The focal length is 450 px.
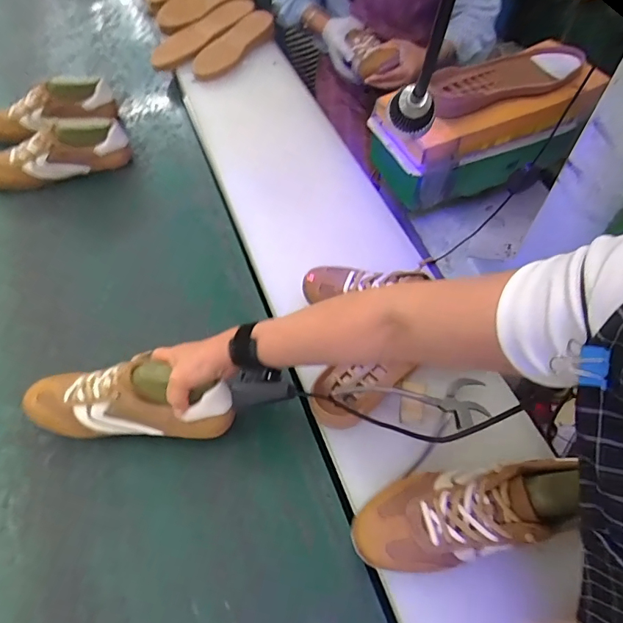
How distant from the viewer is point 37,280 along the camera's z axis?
0.778 meters

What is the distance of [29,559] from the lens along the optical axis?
53.9 centimetres

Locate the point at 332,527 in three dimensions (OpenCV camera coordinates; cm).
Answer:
(2.7, 27.8, 58.3)

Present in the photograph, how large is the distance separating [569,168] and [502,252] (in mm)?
319

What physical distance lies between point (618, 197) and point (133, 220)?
747mm

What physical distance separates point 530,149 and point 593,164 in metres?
0.320

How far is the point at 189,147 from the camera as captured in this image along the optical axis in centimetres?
93.7

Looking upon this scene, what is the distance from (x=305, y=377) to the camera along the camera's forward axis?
0.601 meters

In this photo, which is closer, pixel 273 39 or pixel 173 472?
pixel 173 472

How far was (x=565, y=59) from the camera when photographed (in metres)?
0.794

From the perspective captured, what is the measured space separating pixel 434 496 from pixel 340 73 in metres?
0.990

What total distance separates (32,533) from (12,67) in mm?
1253

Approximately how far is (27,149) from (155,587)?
2.648ft

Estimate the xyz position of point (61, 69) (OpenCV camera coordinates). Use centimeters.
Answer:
(-63.6, -61.6, 115.5)

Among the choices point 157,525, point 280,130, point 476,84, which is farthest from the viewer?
point 280,130

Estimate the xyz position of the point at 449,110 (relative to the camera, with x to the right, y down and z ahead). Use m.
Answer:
(0.223, -0.325, 0.734)

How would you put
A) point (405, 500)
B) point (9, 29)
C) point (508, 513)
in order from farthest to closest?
point (9, 29)
point (405, 500)
point (508, 513)

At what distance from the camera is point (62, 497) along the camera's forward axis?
0.578 metres

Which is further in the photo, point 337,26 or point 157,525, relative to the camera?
point 337,26

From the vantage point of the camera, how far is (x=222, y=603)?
53.4 cm

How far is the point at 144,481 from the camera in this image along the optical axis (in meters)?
0.583

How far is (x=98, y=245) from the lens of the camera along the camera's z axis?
0.817 metres

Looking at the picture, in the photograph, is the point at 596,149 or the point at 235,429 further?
the point at 235,429
